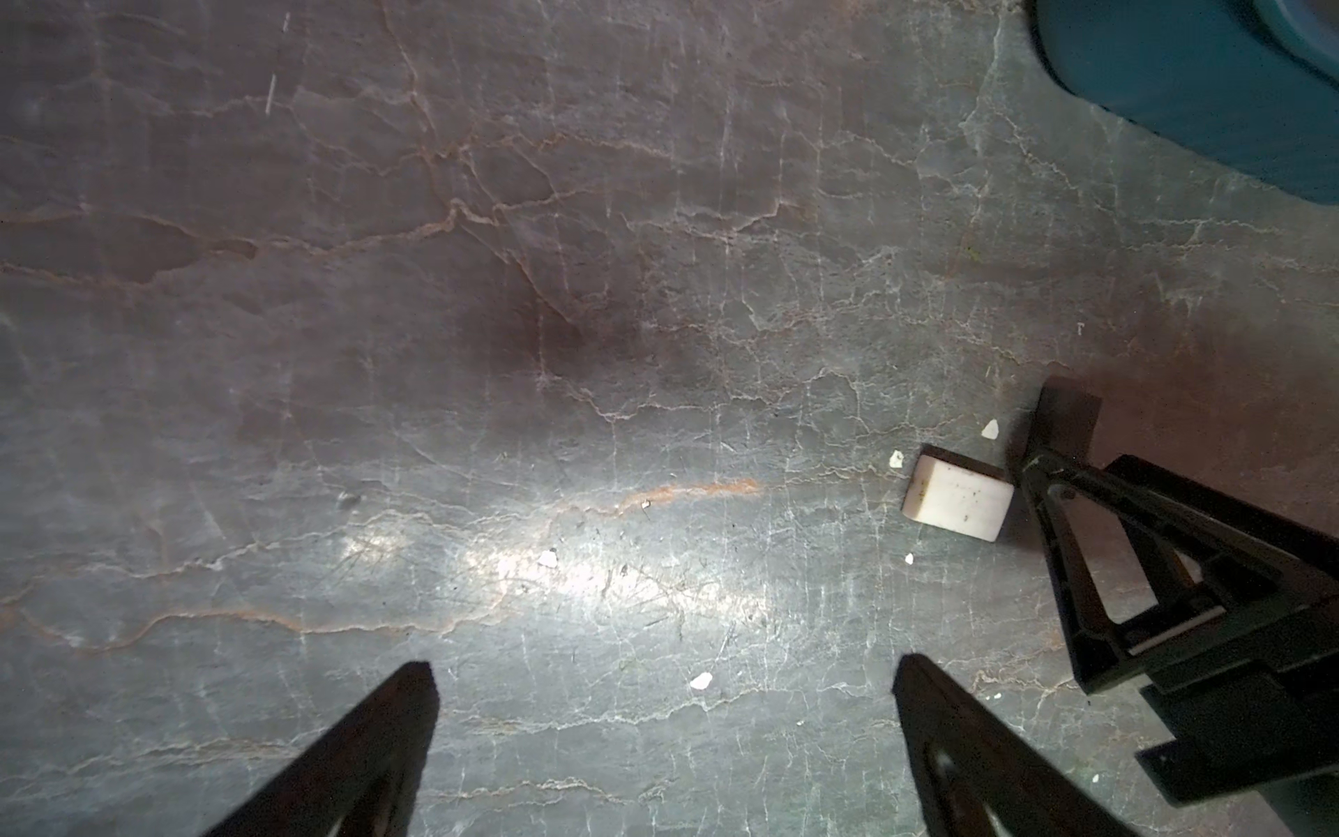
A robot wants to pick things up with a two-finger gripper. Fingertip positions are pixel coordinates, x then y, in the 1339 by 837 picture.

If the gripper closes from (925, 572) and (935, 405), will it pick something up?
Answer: Yes

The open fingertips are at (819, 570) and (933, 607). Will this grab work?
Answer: No

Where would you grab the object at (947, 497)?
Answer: [[933, 550], [971, 440]]

